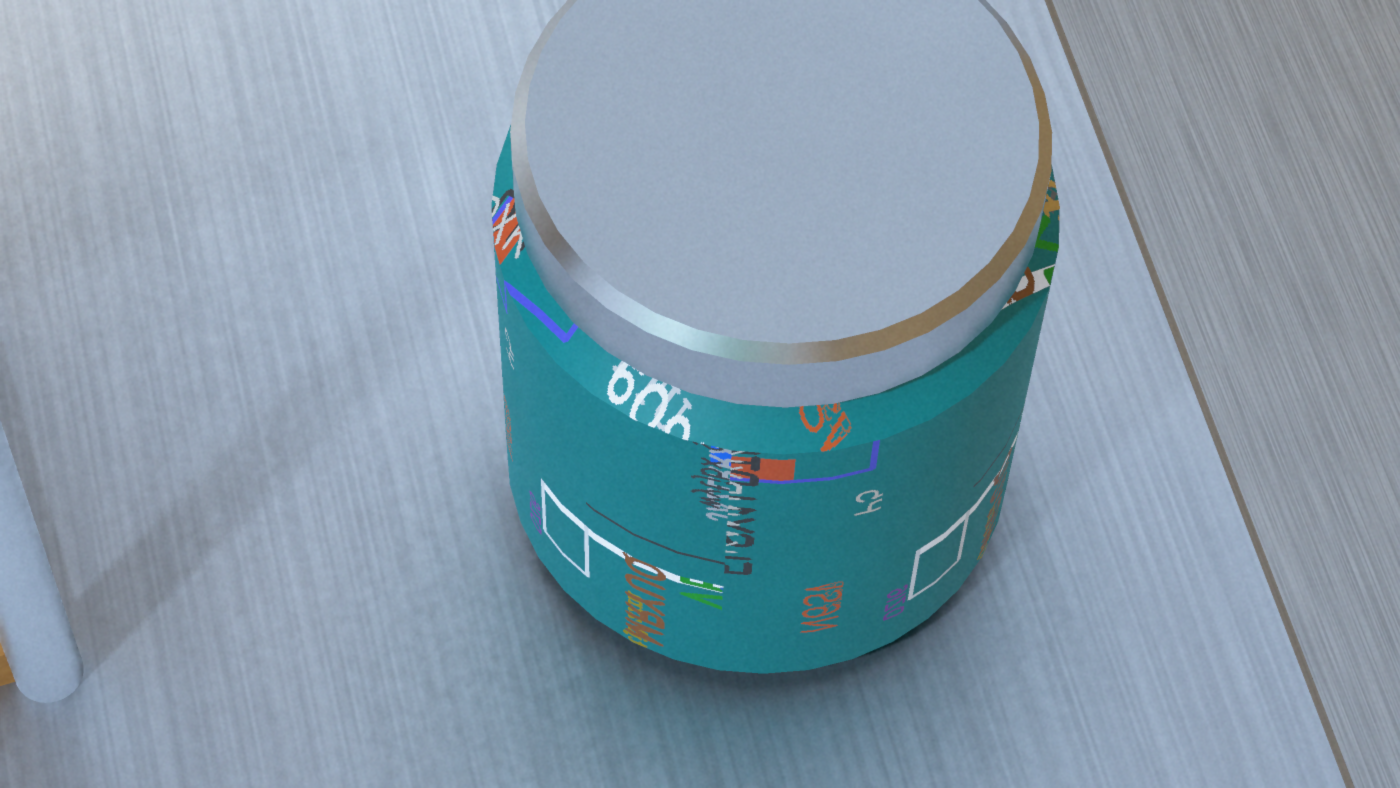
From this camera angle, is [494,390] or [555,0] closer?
[494,390]

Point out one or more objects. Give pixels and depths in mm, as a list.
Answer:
- jar (769, 313): 409 mm

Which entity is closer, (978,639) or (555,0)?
(978,639)

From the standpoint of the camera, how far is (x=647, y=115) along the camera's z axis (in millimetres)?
425

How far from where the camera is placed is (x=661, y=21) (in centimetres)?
43.3

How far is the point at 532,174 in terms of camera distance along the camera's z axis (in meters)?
0.419

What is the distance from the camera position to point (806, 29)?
0.433 metres

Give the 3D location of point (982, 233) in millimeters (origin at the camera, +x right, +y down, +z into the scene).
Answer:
(37, -21, 416)

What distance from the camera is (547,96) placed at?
426 millimetres

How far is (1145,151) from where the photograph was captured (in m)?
1.627

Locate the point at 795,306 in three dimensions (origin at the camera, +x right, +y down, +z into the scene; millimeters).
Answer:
(12, -11, 410)

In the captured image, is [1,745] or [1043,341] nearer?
[1,745]

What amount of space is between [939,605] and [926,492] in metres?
0.046

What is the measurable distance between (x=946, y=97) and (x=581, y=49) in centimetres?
5.0

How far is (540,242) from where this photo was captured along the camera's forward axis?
41.8 cm

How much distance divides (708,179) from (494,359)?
0.104m

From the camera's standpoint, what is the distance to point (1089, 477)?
506mm

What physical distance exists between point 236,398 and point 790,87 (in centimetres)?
12.7
